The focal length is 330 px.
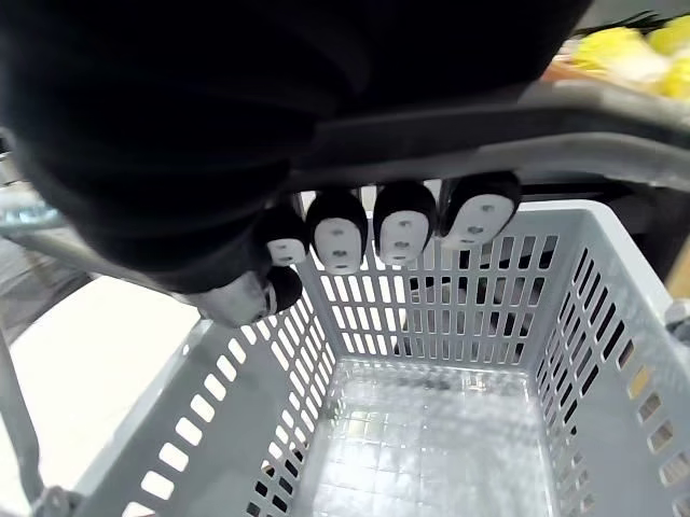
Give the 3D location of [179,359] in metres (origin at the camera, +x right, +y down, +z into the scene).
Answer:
(-0.090, 0.050, 0.184)

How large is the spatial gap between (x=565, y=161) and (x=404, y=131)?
0.035m

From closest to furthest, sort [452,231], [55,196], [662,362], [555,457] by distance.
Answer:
[55,196] < [452,231] < [662,362] < [555,457]

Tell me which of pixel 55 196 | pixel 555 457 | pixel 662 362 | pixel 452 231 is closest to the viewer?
pixel 55 196

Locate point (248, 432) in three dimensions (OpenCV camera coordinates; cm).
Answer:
(-6.4, 11.6, 23.3)

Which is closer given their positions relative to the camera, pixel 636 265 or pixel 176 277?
pixel 176 277

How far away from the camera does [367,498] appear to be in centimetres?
28.3

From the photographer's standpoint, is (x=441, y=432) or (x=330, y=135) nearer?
(x=330, y=135)

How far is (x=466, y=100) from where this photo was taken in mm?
63

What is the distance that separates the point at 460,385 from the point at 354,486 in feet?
0.466

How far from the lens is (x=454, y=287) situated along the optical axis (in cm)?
28.2

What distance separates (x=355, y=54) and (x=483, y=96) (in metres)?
0.026

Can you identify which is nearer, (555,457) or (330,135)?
(330,135)

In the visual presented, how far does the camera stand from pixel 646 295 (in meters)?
0.146

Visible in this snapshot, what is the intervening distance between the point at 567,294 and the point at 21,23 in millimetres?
304

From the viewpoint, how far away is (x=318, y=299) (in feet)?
1.098

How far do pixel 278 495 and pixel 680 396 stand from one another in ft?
0.859

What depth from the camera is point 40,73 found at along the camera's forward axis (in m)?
0.040

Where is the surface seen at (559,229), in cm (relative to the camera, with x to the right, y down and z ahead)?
(15.8, -2.9, 23.2)

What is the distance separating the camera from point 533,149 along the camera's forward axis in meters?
0.068

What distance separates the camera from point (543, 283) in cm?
26.1

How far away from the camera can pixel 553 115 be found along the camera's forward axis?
2.48 inches
